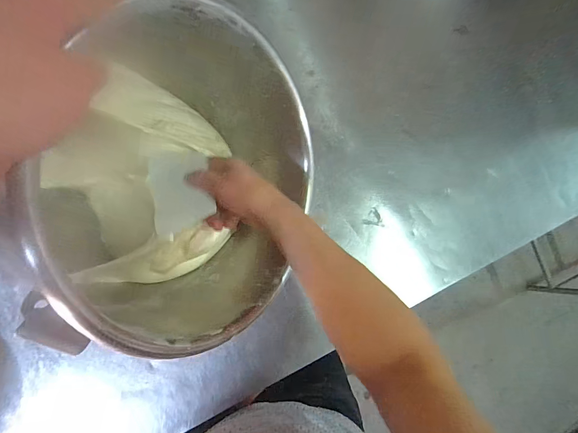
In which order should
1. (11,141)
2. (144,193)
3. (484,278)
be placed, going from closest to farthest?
(11,141)
(144,193)
(484,278)

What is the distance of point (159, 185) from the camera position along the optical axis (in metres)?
0.497

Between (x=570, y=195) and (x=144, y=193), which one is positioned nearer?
(x=144, y=193)

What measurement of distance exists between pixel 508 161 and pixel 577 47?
302mm

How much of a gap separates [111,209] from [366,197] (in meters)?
0.418

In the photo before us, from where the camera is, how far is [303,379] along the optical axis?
2.208 feet

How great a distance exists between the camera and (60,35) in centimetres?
23.4

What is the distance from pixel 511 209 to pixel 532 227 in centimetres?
6.4

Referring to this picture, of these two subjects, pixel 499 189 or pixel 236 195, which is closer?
pixel 236 195

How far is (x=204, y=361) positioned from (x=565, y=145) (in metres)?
0.852

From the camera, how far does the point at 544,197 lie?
0.673 metres

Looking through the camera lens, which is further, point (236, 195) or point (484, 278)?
point (484, 278)

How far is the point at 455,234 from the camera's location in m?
0.649

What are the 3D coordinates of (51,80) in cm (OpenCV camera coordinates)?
(-14.1, -8.1, 22.9)

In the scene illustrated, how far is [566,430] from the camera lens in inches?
69.34

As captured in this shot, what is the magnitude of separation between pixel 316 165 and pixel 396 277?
0.263m

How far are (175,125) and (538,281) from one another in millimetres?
1680

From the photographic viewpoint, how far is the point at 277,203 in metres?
0.427

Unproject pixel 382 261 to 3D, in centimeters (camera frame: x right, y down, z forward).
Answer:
(18.3, 8.9, 64.4)

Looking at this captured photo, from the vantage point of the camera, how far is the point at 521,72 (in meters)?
0.719

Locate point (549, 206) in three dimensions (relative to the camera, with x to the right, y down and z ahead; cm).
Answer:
(55.3, -2.1, 67.0)

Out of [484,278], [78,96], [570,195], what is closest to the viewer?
[78,96]

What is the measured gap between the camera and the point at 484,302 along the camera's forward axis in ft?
5.761
